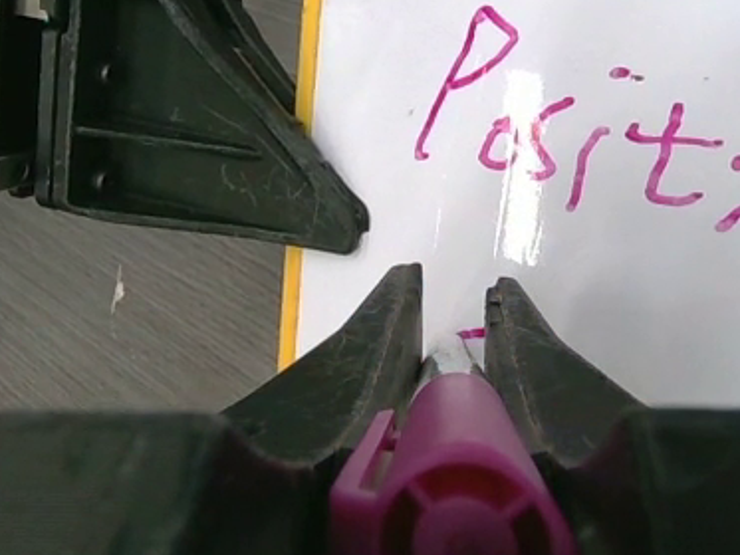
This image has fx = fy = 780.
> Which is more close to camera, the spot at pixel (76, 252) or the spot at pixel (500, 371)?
the spot at pixel (500, 371)
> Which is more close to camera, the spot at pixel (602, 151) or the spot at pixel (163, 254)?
the spot at pixel (602, 151)
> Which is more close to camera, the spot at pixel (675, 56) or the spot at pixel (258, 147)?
the spot at pixel (675, 56)
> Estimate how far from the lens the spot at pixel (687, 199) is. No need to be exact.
around 17 cm
